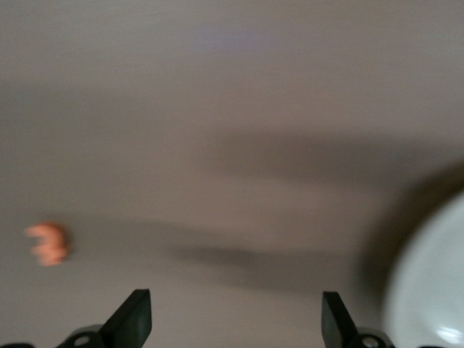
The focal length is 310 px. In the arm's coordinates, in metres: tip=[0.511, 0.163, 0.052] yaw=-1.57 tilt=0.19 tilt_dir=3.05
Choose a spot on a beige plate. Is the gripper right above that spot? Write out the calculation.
Beige plate: at (450, 290)
Going straight down, the gripper lands at: (244, 246)
Gap right in the image ~ 0.149 m
Gap up in the image ~ -0.034 m
Image right, in the arm's axes = (cos(yaw), sin(yaw)) = (cos(-1.57), sin(-1.57)) = (0.001, -1.000)
Image up, in the arm's axes = (-sin(yaw), cos(yaw)) = (1.000, 0.001)
Move = gap right * image right + gap up * image up = 0.149 * (0.001, -1.000) + (-0.034) * (1.000, 0.001) = (-0.034, -0.149) m
Goal = tip + move = (0.511, 0.163) + (-0.034, -0.149) = (0.477, 0.014) m
Distance to move = sqrt((-0.034)**2 + (-0.149)**2) = 0.153 m
Lined up (within 0.02 m)? 0.153 >= 0.02, so no
